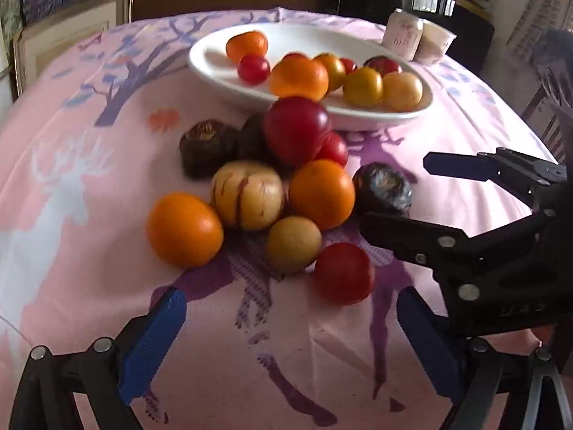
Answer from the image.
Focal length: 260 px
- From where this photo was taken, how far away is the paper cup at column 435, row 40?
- I'd estimate 33.8 cm.
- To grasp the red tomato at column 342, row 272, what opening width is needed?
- Approximately 2.9 cm.
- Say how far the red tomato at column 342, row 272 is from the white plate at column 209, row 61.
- My estimate is 24.3 cm.
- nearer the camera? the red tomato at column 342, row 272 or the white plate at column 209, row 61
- The closer one is the red tomato.
